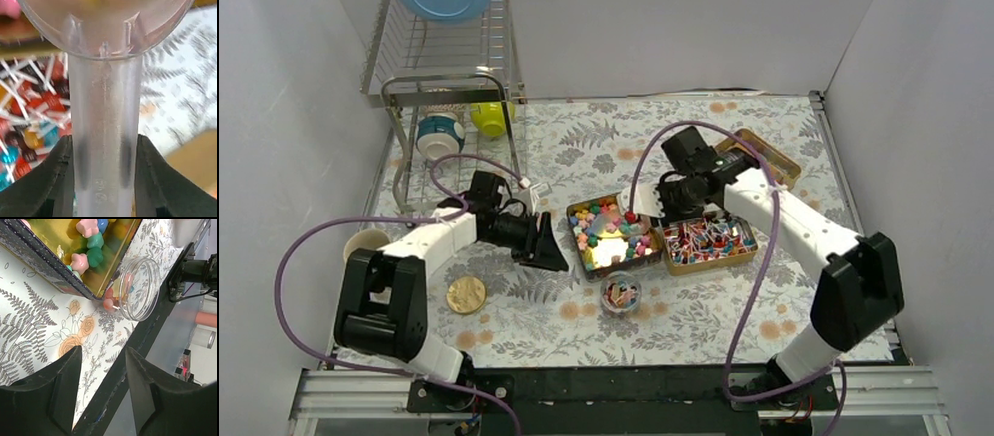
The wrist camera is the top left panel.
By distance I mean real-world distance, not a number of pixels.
<question>What's the spatial distance between the spot at (20,119) and the spot at (179,35)?</question>
<answer>About 5.4 in</answer>
<question>What's the spatial distance between the spot at (44,74) and the spot at (177,83)?</question>
<answer>About 4.7 in</answer>
<question>What's the spatial distance between the spot at (204,116) and the spot at (88,125)?</question>
<answer>About 9.2 in</answer>
